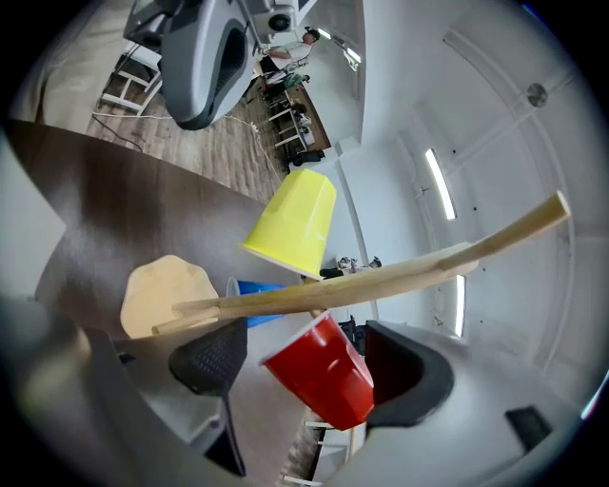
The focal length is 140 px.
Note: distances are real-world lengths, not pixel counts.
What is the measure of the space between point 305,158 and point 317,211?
4.014 metres

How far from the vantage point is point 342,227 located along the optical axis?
358.0 centimetres

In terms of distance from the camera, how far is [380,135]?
2.778m

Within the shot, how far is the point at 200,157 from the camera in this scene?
1.041m

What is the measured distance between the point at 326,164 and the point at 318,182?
13.919 feet

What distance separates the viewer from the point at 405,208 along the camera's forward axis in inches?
118.91

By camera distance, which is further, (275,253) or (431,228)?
(431,228)

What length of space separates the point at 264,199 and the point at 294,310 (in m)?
2.315

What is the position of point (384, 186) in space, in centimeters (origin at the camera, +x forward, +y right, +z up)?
(314.6, 201.4, 160.5)

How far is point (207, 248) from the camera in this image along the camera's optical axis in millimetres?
254

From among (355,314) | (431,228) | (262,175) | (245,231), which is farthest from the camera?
(355,314)

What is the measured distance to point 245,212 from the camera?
401 mm

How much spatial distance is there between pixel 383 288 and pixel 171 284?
0.828 feet

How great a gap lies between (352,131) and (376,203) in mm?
2103

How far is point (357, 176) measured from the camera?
3341 millimetres

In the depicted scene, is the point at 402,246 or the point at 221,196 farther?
the point at 402,246

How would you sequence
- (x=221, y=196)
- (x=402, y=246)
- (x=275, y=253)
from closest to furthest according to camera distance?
(x=275, y=253) < (x=221, y=196) < (x=402, y=246)

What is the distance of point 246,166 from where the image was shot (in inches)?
71.99

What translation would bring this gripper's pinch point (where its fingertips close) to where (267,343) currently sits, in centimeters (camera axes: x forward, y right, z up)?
(23.8, -9.2, -19.9)

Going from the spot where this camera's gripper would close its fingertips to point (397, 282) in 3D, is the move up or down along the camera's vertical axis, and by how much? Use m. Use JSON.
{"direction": "up", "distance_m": 0.035}

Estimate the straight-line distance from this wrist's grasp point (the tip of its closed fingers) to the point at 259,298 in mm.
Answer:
33

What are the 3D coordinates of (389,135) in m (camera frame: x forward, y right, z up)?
(2.771, 2.182, 2.957)

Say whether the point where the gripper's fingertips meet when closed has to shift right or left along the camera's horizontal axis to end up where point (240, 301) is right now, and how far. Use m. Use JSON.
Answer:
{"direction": "left", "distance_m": 0.047}

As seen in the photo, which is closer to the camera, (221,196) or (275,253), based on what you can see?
(275,253)

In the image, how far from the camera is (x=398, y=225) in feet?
10.209

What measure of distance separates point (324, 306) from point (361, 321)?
4177 mm

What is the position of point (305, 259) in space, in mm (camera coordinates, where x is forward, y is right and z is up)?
(91, 1, -5)
